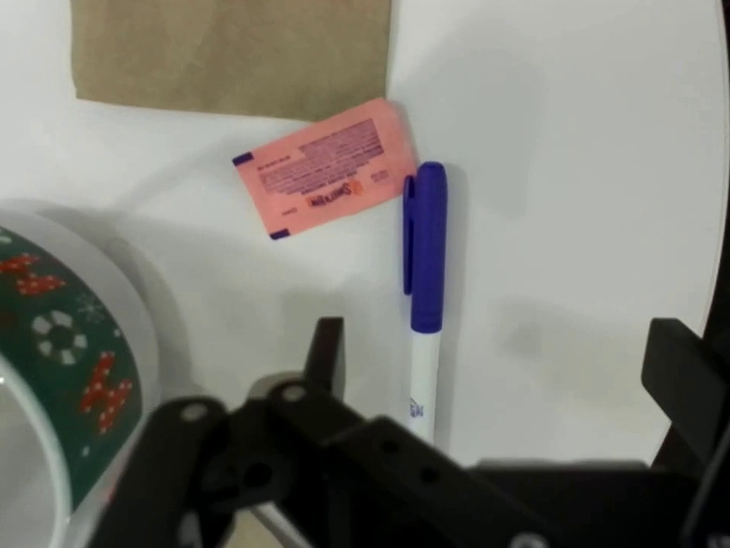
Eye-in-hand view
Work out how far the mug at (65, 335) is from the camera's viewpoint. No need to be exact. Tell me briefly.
Around 16 cm.
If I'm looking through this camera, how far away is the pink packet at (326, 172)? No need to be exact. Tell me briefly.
About 20 cm from the camera.
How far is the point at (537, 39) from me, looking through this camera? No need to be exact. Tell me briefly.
Close to 19 cm.
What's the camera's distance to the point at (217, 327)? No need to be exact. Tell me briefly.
23 cm.
